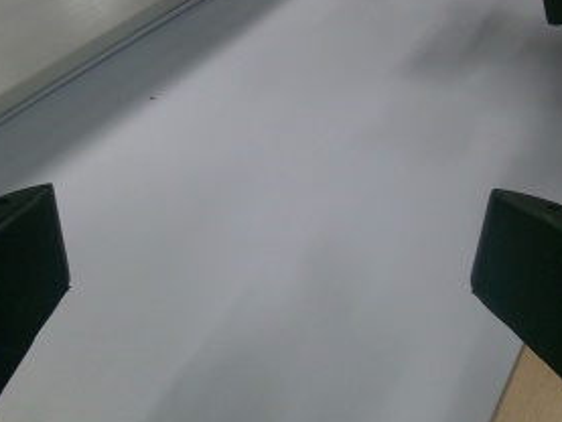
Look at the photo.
### Please determine whether pixel 110,53 is closer to the camera than pixel 102,280.
[1] Yes
[2] No
[2]

### In three-dimensional space, how far apart are pixel 94,76 and pixel 102,280?
[1] 0.066 meters
[2] 0.131 meters
[2]

### I'm trying to tell which is farther from the camera, pixel 366,268 or pixel 433,408.
[1] pixel 366,268
[2] pixel 433,408
[1]

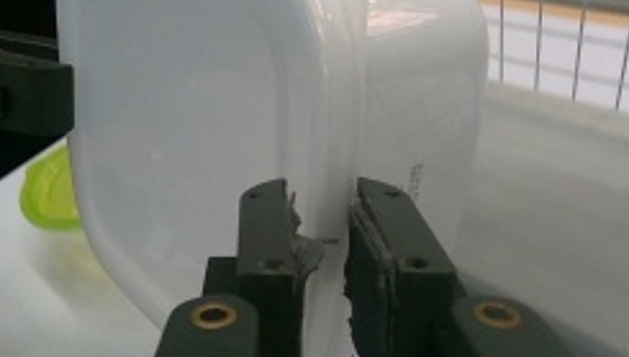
### Please determine whether pixel 553,270 is closer to the camera than pixel 242,312.
[1] Yes
[2] No
[2]

### In three-dimensional space, how far apart are pixel 1,245 and pixel 527,127?
[1] 0.392 meters
[2] 0.251 meters
[1]

### I'm trying to tell which is farther from the camera, pixel 183,145 or pixel 455,335.
[1] pixel 455,335
[2] pixel 183,145
[2]

